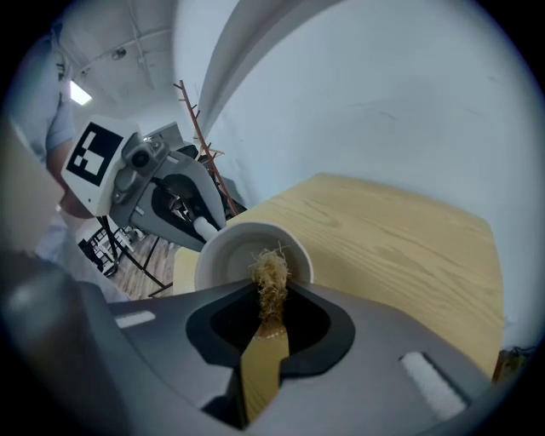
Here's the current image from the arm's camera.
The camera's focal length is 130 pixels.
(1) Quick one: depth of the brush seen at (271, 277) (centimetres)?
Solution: 9.7 centimetres
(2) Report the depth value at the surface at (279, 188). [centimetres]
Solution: 84.9 centimetres
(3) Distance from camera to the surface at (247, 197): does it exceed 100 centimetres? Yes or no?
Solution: Yes
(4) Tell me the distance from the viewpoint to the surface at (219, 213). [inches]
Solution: 5.2 inches
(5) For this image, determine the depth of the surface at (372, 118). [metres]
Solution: 0.245 metres
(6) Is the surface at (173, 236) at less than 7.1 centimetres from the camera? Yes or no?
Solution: No
